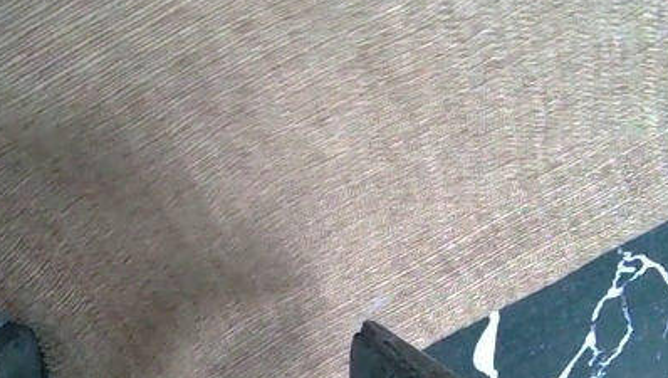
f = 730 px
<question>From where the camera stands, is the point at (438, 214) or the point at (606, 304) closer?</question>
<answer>The point at (438, 214) is nearer.</answer>
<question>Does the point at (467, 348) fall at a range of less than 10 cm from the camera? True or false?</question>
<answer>False</answer>
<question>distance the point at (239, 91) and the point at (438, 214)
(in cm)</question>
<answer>Estimated: 6.1 cm.</answer>
